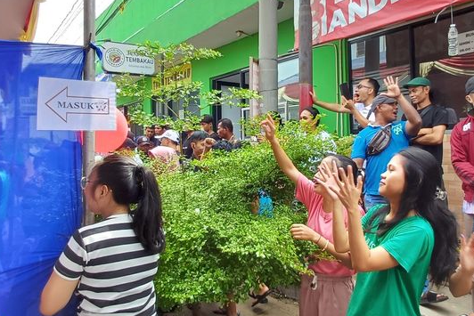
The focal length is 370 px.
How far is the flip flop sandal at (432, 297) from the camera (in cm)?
313.3
